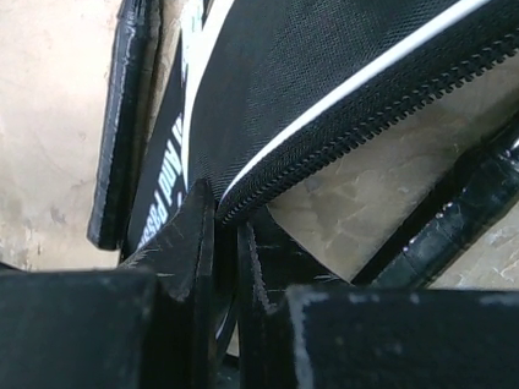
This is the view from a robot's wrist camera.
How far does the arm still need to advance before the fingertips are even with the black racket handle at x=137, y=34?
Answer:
138 mm
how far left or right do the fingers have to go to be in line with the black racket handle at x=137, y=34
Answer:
left by 53 mm
